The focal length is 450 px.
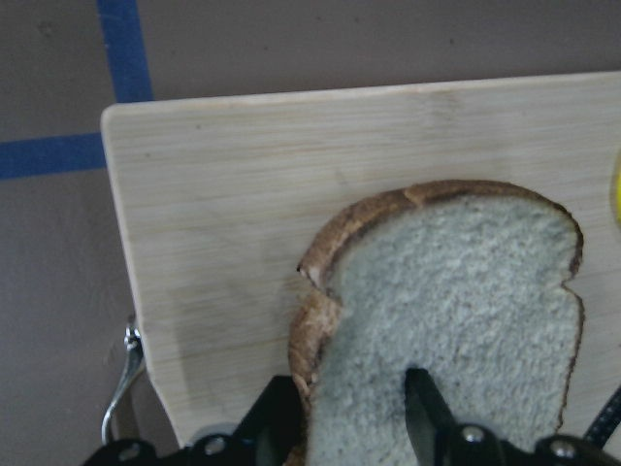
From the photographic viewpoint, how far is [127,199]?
119 millimetres

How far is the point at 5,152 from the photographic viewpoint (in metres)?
0.122

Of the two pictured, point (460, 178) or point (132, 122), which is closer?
point (132, 122)

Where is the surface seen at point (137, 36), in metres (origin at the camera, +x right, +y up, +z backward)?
(-0.048, 0.053, -0.122)

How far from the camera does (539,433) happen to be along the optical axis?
14.9 cm

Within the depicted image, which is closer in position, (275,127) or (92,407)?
(275,127)

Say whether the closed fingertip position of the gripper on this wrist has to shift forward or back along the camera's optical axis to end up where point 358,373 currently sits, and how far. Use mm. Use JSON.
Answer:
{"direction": "back", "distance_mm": 32}

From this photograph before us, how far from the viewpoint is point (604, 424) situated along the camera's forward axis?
188 millimetres

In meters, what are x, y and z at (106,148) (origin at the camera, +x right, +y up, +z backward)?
(-0.053, 0.022, -0.116)

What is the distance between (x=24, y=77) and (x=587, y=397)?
233 millimetres

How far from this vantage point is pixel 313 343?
12.2cm

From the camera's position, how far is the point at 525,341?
5.57 inches

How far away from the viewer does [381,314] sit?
12.6cm

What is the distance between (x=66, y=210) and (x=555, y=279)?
0.146 m

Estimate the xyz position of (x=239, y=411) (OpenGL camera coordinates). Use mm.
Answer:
(-24, -57, -145)

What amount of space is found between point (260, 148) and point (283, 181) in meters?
0.011

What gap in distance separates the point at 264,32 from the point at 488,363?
120 mm

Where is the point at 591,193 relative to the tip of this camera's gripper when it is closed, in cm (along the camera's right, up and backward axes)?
(8.8, 7.2, 0.0)

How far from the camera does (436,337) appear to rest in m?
0.133

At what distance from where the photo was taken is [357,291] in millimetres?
122

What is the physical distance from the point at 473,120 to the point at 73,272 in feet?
0.428

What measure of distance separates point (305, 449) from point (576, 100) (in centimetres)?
13.7

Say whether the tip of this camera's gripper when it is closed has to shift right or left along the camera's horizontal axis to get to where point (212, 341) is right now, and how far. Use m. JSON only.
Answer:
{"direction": "left", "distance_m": 0.042}

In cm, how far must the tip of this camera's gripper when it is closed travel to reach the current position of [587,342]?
10.1
